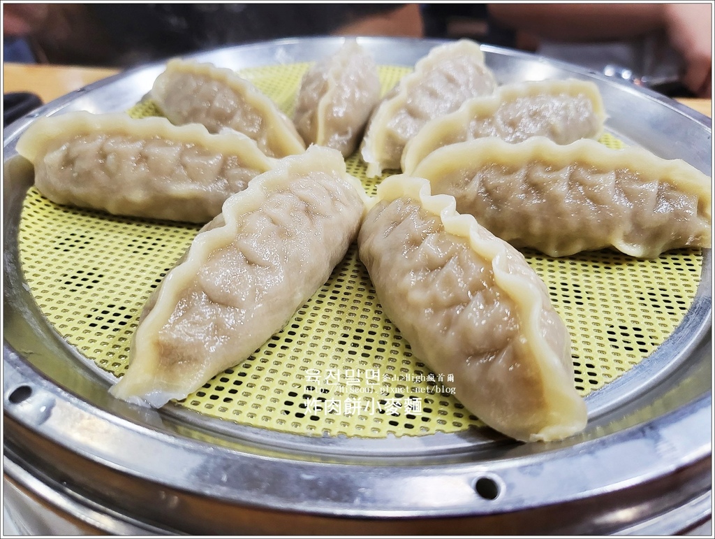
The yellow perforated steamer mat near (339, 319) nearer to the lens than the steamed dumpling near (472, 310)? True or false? False.
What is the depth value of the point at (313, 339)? Approx. 7.5 in.
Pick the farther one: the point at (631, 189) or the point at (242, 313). The point at (631, 189).
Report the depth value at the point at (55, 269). Approx. 8.4 in.
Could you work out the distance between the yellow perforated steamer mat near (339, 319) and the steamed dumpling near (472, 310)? Approx. 1.8 in.
